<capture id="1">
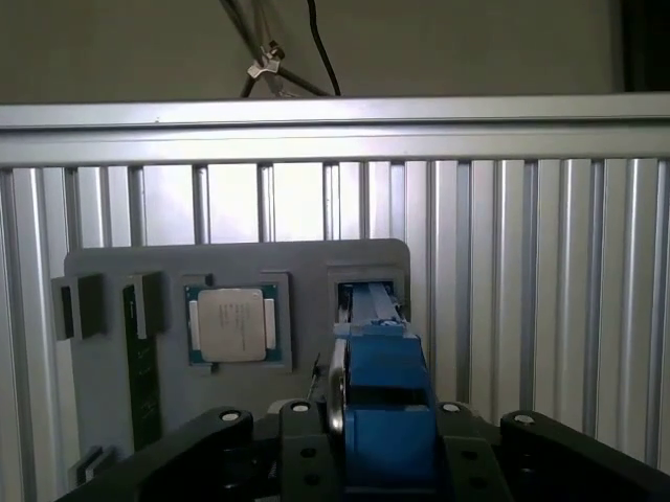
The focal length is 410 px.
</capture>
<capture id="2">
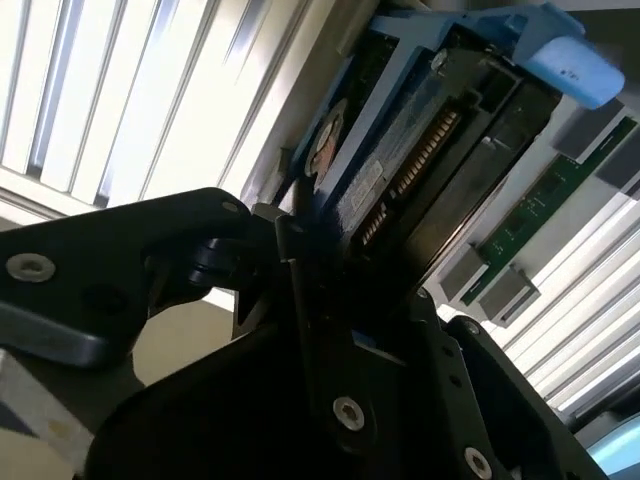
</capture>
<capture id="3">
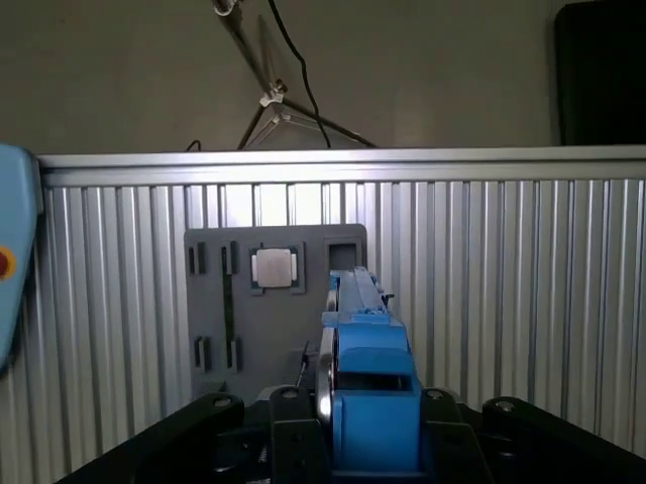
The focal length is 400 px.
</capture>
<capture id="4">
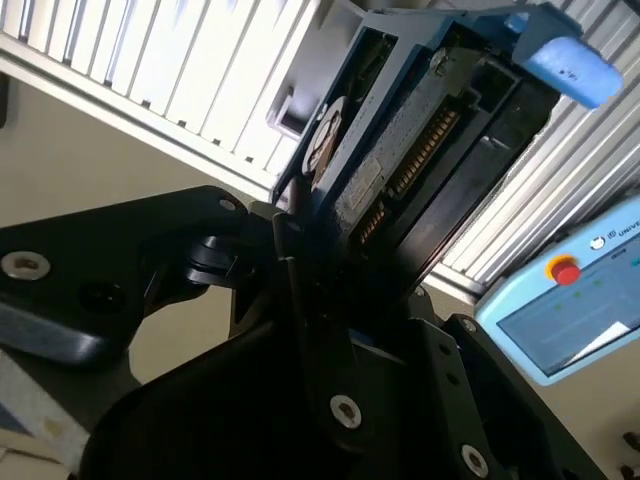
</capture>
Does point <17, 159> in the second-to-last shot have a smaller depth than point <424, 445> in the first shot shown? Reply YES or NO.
NO
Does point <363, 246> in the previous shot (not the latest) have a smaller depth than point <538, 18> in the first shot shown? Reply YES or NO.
YES
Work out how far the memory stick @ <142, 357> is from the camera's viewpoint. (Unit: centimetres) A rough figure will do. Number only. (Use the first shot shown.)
23
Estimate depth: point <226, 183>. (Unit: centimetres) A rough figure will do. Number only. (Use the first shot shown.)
25
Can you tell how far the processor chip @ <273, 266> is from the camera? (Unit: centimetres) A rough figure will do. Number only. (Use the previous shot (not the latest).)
44
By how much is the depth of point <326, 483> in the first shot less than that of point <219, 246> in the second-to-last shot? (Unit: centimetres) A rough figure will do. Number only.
35
